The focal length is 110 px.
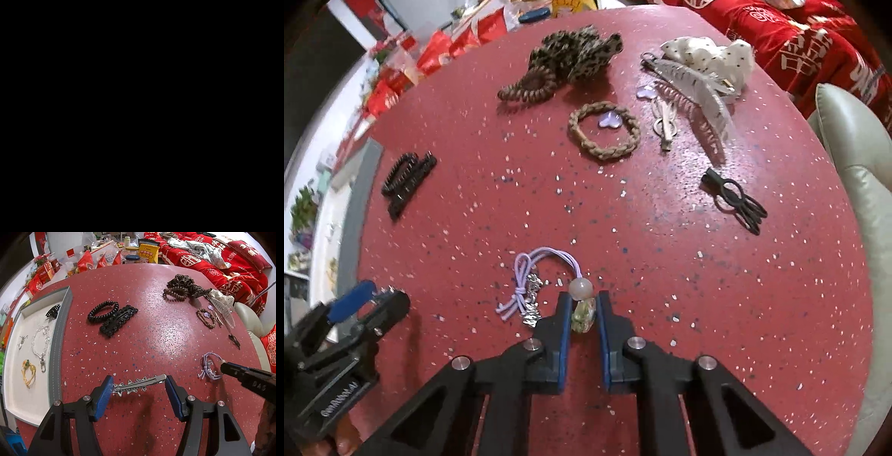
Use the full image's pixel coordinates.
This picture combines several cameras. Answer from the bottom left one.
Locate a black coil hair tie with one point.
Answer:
[103, 312]

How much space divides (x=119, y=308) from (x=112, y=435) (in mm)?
223

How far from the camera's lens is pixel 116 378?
0.147 metres

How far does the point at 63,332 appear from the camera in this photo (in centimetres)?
16.4

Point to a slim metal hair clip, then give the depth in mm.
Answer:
(139, 383), 119 mm

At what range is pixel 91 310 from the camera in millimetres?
195

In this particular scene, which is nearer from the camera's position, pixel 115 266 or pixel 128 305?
pixel 128 305

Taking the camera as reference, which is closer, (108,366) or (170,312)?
(108,366)

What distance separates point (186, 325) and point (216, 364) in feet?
0.334

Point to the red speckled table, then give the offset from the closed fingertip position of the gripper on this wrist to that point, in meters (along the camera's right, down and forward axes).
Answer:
(155, 328), offset (0.030, -0.072, 0.056)

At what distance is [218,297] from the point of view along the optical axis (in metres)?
0.232

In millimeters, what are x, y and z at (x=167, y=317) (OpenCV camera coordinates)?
(57, -64, 200)

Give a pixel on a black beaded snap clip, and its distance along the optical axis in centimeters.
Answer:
(119, 321), 17.6 centimeters

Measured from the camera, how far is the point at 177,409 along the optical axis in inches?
2.83

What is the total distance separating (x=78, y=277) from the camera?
9.91 inches

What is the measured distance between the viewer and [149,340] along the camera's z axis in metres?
0.176

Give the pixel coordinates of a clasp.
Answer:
[41,344]

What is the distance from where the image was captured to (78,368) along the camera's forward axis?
0.481 feet

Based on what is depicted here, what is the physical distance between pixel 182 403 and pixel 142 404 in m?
0.078

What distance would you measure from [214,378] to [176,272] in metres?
0.372

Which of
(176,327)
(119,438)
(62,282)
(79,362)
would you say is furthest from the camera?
(62,282)

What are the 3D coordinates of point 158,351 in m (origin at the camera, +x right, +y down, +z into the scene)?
(0.031, 0.003, 0.169)
